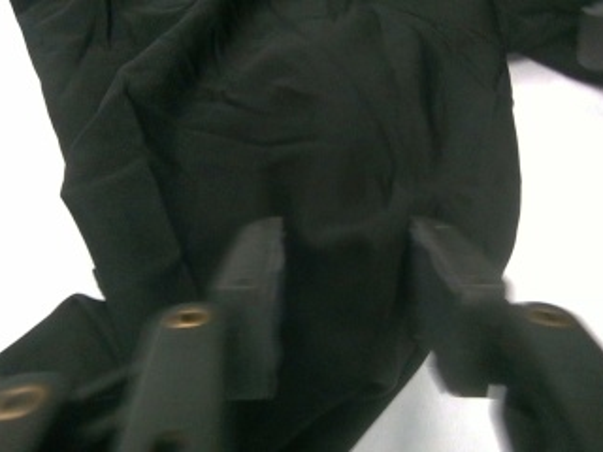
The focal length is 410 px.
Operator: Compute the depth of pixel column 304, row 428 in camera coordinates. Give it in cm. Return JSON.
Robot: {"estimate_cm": 10.0}
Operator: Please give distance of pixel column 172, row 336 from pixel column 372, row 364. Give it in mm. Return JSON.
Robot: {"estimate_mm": 55}
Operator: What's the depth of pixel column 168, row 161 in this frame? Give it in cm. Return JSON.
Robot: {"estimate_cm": 12.3}
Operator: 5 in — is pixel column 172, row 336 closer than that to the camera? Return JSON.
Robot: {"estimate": true}
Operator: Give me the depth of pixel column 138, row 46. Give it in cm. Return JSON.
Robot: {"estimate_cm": 14.5}
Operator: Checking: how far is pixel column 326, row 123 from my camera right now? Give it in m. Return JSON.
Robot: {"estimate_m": 0.143}
